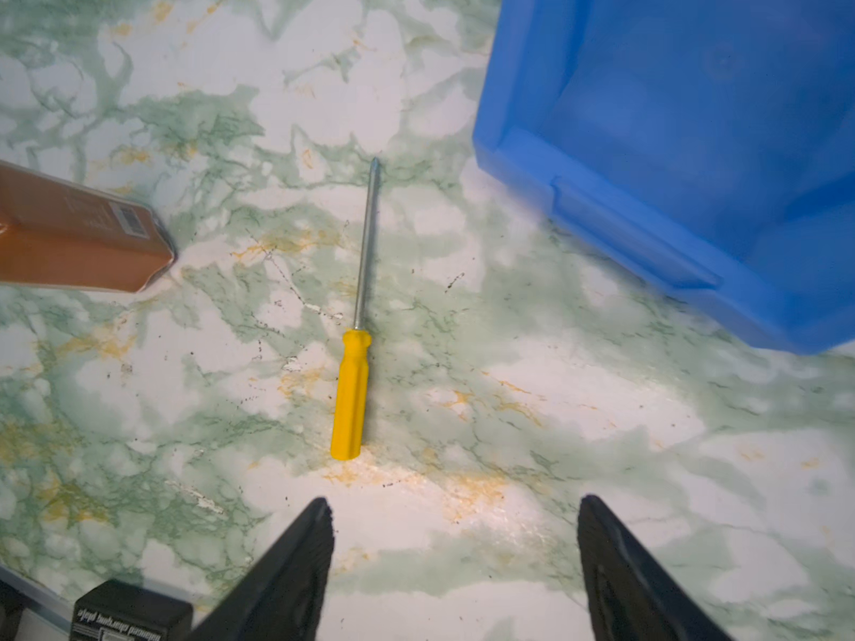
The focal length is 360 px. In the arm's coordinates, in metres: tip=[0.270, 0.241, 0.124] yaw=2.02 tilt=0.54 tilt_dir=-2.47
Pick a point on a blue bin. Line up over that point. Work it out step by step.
Blue bin: at (688, 167)
Where the gripper would land: (468, 424)
Gap right in the image ≈ 0.116 m
Gap up in the image ≈ 0.133 m
Image right, in the arm's axes = (cos(yaw), sin(yaw)) = (cos(2.02), sin(2.02)) = (-0.434, 0.901)
Image up, in the arm's axes = (-sin(yaw), cos(yaw)) = (-0.901, -0.434)
Move = gap right * image right + gap up * image up = 0.116 * (-0.434, 0.901) + 0.133 * (-0.901, -0.434) = (-0.170, 0.047) m
Goal = tip + move = (0.270, 0.241) + (-0.170, 0.047) = (0.100, 0.288) m
Distance to move = sqrt((-0.170)^2 + 0.047^2) = 0.176 m
Lined up already (within 0.02 m)? 0.176 >= 0.02, so no
